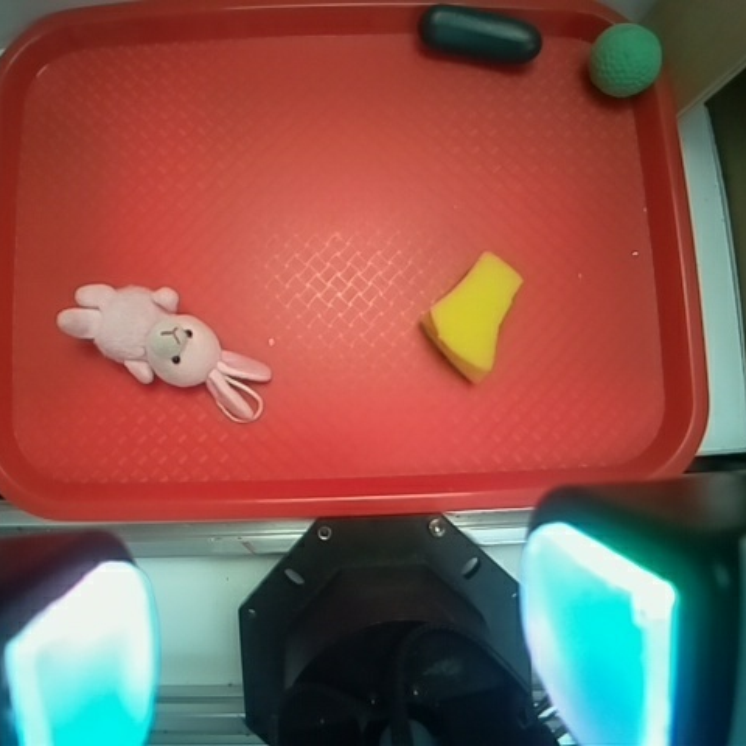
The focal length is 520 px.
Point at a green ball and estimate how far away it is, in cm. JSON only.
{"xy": [627, 61], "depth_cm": 27.4}
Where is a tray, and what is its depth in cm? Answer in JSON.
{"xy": [336, 488], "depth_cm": 27.5}
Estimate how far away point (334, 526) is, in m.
0.269
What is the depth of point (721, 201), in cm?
30.2
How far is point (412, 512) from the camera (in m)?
0.270
